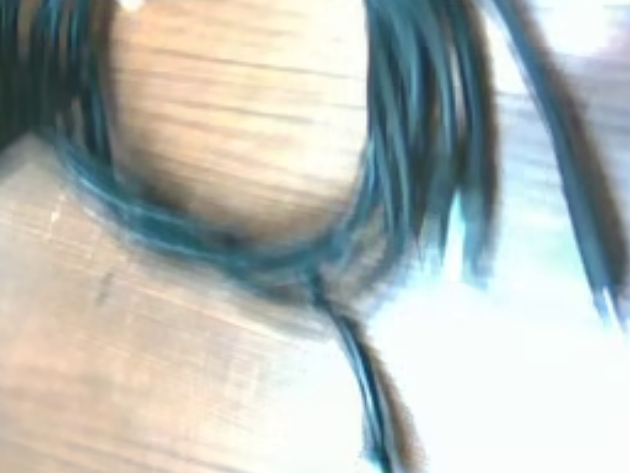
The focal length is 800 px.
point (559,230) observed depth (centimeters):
22.5
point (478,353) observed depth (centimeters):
24.8
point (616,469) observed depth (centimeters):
24.4
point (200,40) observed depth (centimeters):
24.7
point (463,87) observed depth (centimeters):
22.0
